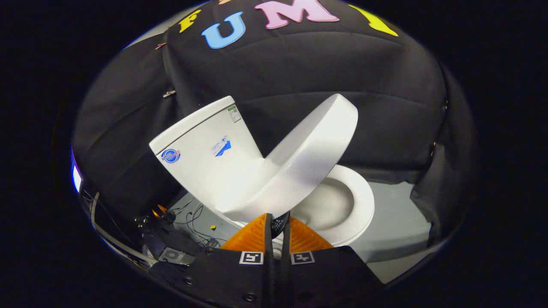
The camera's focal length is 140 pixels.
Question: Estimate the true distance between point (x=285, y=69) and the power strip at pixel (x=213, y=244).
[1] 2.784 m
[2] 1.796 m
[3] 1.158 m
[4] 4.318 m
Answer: 3

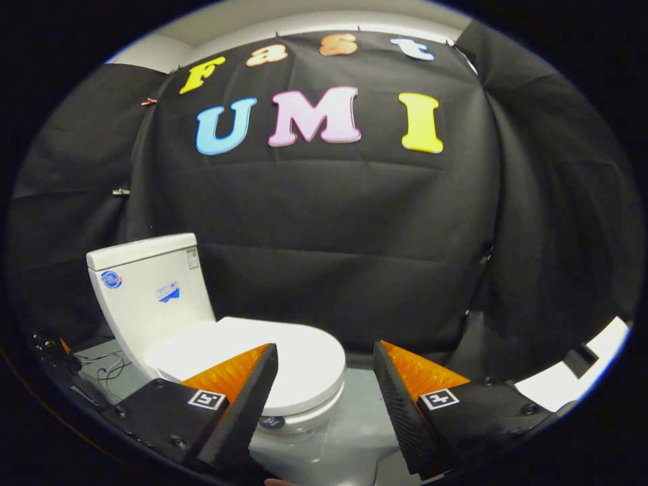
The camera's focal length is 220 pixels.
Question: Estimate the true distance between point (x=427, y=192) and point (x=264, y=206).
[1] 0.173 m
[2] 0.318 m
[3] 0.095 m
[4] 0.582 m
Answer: 4

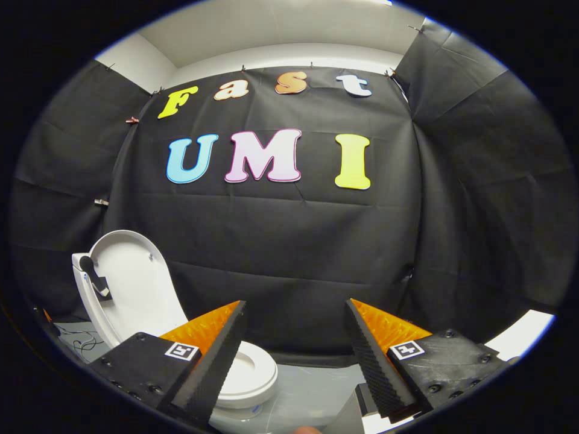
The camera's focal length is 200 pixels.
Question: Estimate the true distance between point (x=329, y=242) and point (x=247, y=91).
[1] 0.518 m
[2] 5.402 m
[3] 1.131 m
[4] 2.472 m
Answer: 3

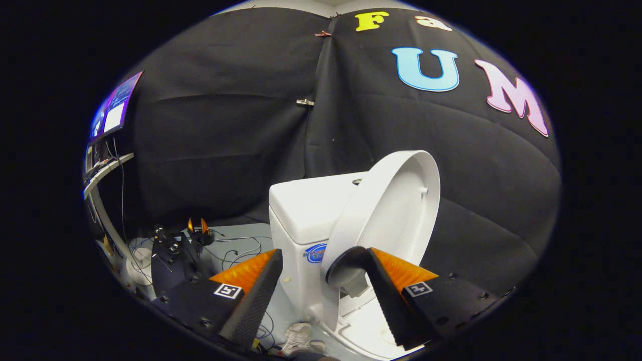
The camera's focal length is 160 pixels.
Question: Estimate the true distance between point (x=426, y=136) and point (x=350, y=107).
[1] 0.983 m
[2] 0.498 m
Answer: 2

